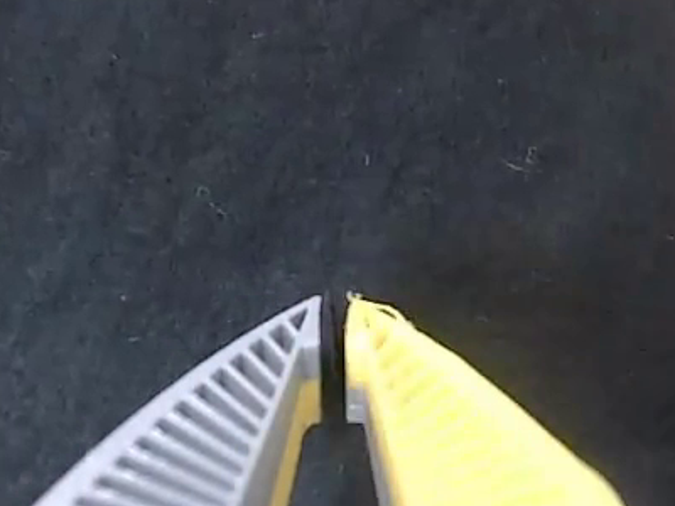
Q1. Report the point-to-point distance between point (110, 145) and point (483, 166). I need it in cm.
A1. Best guess: 7.8 centimetres.

Q2. distance camera point (527, 198)
I need it in cm.
A2. Roughly 15.5 centimetres.

Q3. Distance from camera to point (400, 102) minus distance to point (199, 464): what is it? I need it in cm.
A3. Approximately 6.3 centimetres.

Q4. What distance is point (220, 181) from the camera at? I need it in cm.
A4. It's 15.9 centimetres away.

Q5. What is the distance between the camera and point (110, 145)? I need it in cm.
A5. Maybe 16.1 centimetres.

Q6. From where this photo was taken, how far away is point (233, 336)? I need it in cm.
A6. Roughly 15.8 centimetres.

Q7. What's the range from the camera to point (483, 166)? I need it in cm.
A7. Close to 15.6 centimetres.

Q8. Could you work out the distance between point (233, 336) and point (527, 198)? I need it in cm.
A8. Best guess: 6.6 centimetres.

